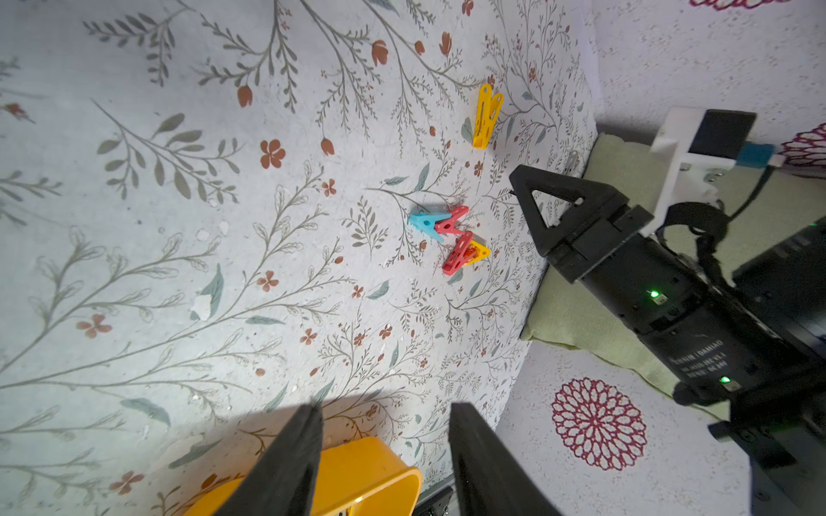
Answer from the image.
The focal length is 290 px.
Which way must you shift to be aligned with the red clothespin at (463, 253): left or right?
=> Right.
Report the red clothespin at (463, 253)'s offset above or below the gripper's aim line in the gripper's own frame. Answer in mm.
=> 62 mm down.
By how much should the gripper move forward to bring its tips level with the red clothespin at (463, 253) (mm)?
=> 240 mm.
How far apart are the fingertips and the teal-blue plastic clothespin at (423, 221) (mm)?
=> 198 mm.
